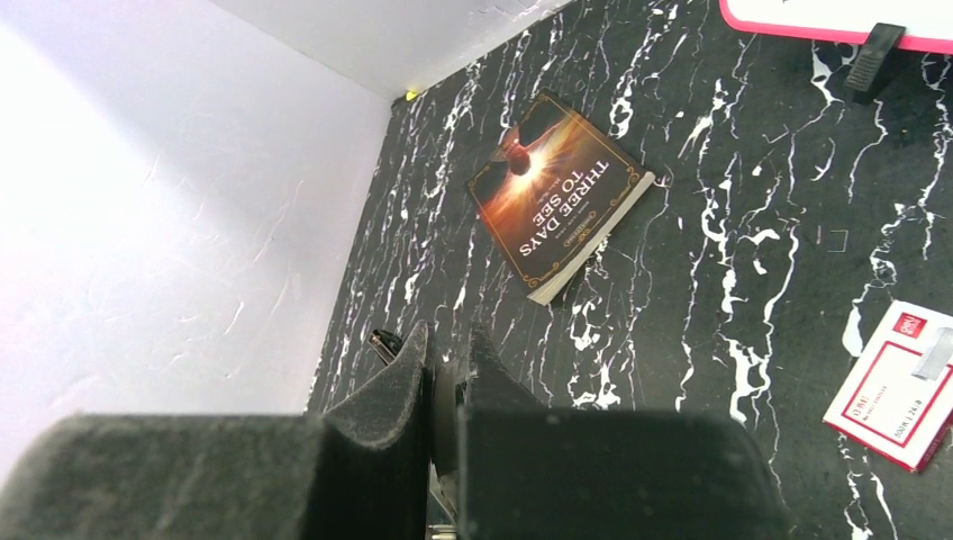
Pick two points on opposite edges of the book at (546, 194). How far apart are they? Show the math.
Physical size ~ 14.3 cm
Edges: (500, 250), (600, 131)
Apparent size = sqrt((600 - 500)**2 + (250 - 131)**2) = 155 px
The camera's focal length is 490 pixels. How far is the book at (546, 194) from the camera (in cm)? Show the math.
Depth = focal length * physical size / apparent size = 490 * 14.3 / 155 = 45.2 cm
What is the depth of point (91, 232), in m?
0.687
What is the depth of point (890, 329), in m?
0.234
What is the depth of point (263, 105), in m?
0.819
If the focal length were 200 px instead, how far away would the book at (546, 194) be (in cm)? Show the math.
Depth = focal length * physical size / apparent size = 200 * 14.3 / 155 = 18.5 cm
